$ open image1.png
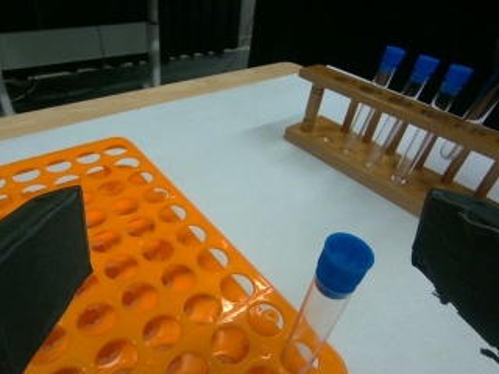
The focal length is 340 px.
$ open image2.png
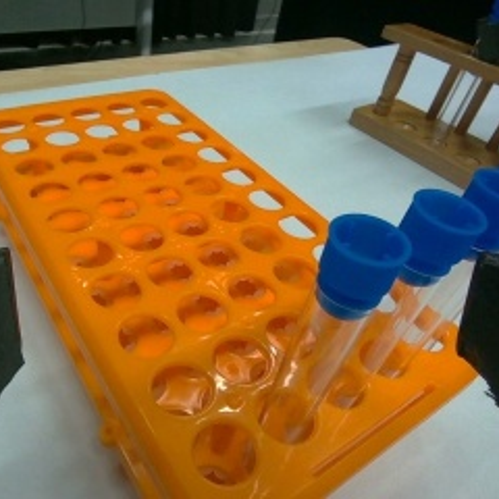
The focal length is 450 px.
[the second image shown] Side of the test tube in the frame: right.
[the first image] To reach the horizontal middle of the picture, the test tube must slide left.
